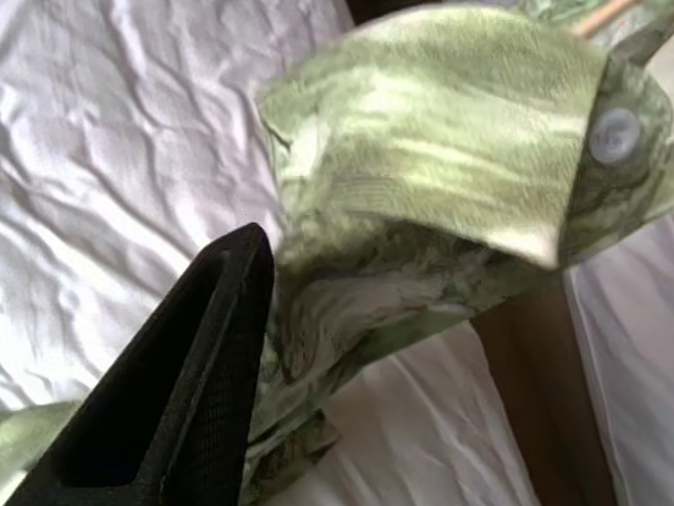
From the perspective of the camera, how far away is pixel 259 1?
99.1 centimetres

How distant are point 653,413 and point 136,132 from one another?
92.7cm

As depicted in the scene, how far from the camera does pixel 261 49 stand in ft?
3.127

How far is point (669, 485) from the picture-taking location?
4.028ft

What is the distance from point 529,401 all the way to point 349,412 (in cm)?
88.0

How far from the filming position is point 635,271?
1263 millimetres

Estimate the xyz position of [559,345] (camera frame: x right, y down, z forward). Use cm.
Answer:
(42.3, 17.4, 144.2)

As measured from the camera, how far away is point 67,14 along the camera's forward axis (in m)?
0.844

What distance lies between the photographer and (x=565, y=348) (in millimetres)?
1427

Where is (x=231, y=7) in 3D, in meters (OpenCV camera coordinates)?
(-0.119, -0.288, 0.962)

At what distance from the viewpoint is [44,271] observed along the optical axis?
2.278ft

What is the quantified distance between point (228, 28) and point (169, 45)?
86 millimetres

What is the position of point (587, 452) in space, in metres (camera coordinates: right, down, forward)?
(0.467, 0.373, 1.405)

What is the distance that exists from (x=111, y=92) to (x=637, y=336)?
0.898 m

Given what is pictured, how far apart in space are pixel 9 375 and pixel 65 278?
9.6cm

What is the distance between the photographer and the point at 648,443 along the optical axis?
1259mm

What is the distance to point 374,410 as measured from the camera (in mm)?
773

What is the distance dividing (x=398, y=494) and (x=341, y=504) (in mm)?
62
